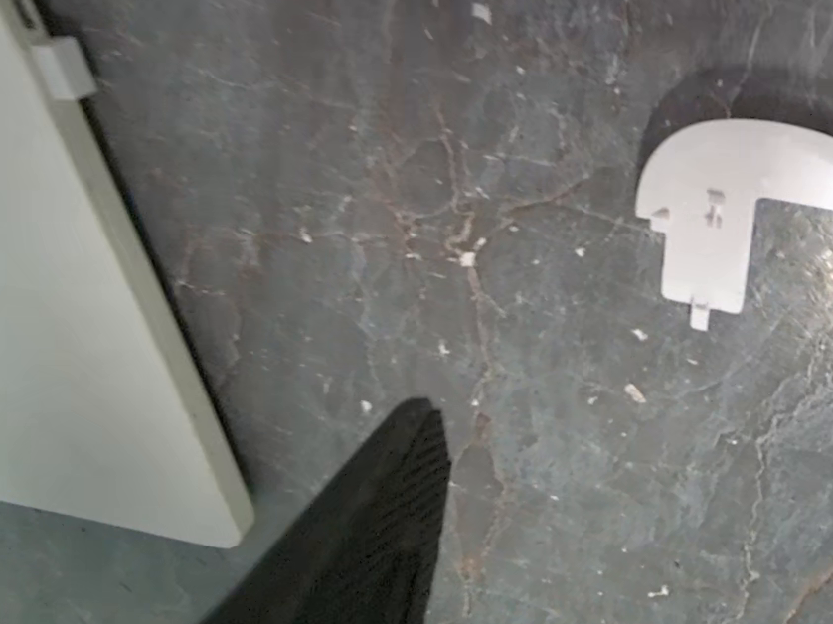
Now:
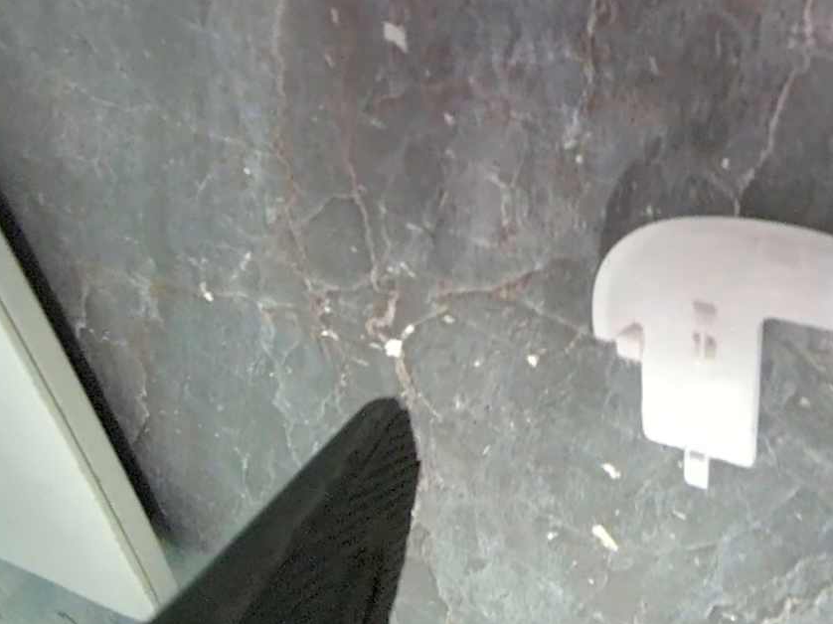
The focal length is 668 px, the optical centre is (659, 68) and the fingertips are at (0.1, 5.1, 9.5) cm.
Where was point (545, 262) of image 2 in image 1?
[591, 172]
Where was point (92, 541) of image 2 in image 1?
[183, 480]
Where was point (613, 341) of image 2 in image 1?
[647, 222]
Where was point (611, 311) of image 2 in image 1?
[648, 202]
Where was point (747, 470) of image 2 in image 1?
[739, 315]
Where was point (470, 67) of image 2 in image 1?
[538, 31]
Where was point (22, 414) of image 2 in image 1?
[133, 363]
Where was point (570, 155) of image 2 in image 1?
[610, 89]
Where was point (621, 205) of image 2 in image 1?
[648, 121]
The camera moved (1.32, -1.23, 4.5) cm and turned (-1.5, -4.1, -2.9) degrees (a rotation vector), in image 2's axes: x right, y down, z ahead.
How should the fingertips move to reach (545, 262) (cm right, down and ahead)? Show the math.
Same point in image 1: (591, 172)
Lens distortion: small
With the camera's turn undone = (591, 172) rotated by (1.5, 4.1, 2.9) degrees = (634, 151)
Shift in y = 151 − 262 = -111 px
Pixels from centre = 151 − 68 = 83 px
Depth = (focal length × move down − pixels from centre × move ahead) / shift = (668 × (-1.23) − 83 × 4.5) / (-111) = (-821.64 − 373.5) / (-111) = -1195.14 / (-111) = 10.8 cm
Right of the camera ≈ -1.8 cm
Down from the camera ≈ 2.9 cm
Offset = (right, down, depth) − fingertips = (-1.8, 2.9, 10.8) − (0.1, 5.1, 9.5) = (-1.9, -2.2, 1.3) cm
Would closing now pinch that exact spot? no
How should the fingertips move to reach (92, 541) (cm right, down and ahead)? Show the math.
Same point in image 1: (183, 480)
Lens distortion: small
With the camera's turn undone = (183, 480) rotated by (1.5, 4.1, 2.9) degrees = (240, 416)
Shift in x = 240 − 92 = 148 px
Pixels from centre = 240 − 659 = -419 px
Depth = (focal length × move right − pixels from centre × move ahead) / shift = (668 × 1.32 − (-419) × 4.5) / 148 = (881.76 − (-1885.5)) / 148 = 2767.26 / 148 = 18.7 cm
Right of the camera ≈ -15.9 cm
Down from the camera ≈ 12.4 cm
Offset = (right, down, depth) − fingertips = (-15.9, 12.4, 18.7) − (0.1, 5.1, 9.5) = (-16.0, 7.3, 9.2) cm
Would closing now pinch that exact spot? no
